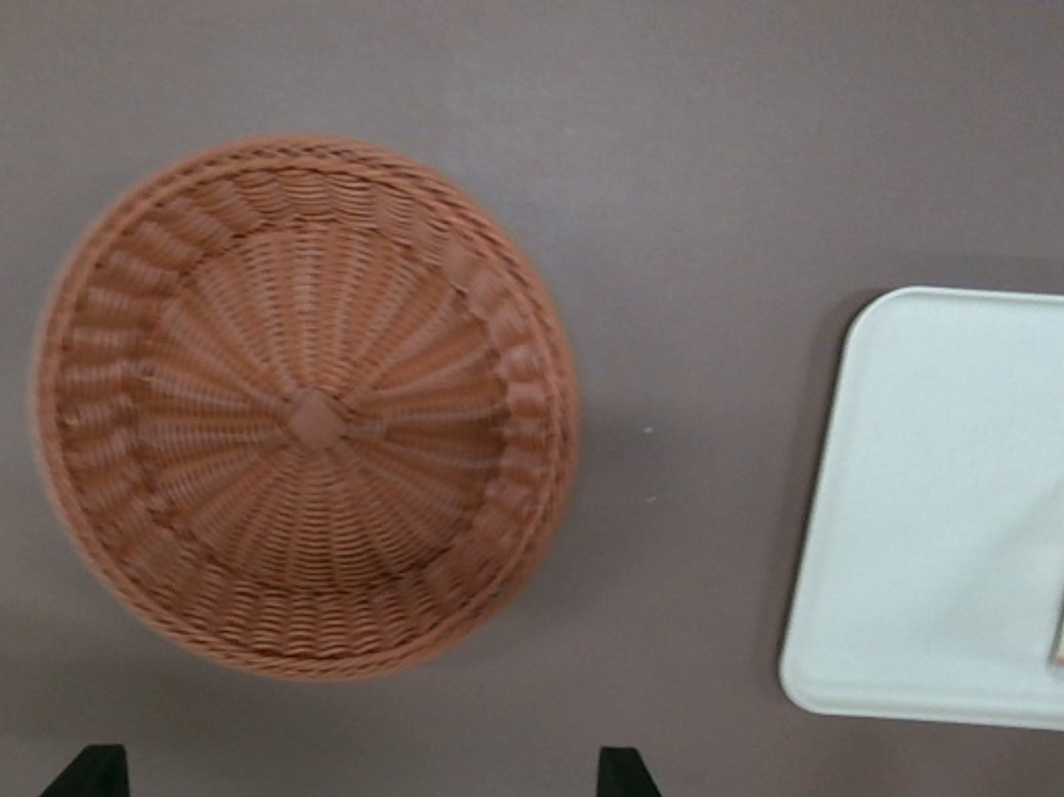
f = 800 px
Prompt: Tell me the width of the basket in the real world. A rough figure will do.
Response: 29cm

